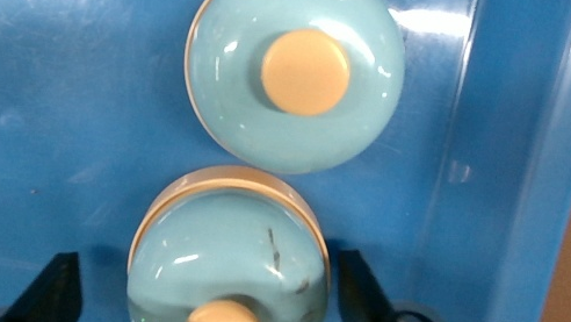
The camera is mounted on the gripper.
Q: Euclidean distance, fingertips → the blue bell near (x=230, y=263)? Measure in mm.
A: 51 mm
